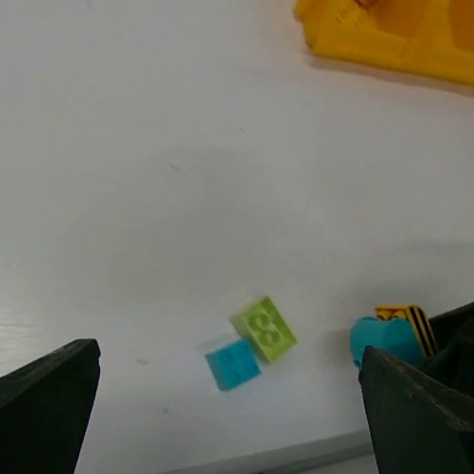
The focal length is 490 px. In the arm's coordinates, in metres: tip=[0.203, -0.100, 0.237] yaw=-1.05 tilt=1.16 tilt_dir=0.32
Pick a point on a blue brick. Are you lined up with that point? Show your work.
Blue brick: at (235, 363)
Going straight down, the gripper lands at: (108, 387)
Gap right in the picture ≈ 0.091 m
Gap up in the picture ≈ 0.020 m
Picture right, in the arm's axes = (cos(yaw), sin(yaw)) = (cos(-1.05), sin(-1.05)) = (0.498, -0.867)
Picture up, in the arm's axes = (-sin(yaw), cos(yaw)) = (0.867, 0.498)
Move = gap right × picture right + gap up × picture up = 0.091 × (0.498, -0.867) + 0.020 × (0.867, 0.498) = (0.063, -0.069) m
New position = tip + move = (0.203, -0.100) + (0.063, -0.069) = (0.266, -0.169) m
Distance to move = √(0.063² + (-0.069)²) = 0.093 m
Lined up (within 0.02 m)? 0.093 ≥ 0.02, so no
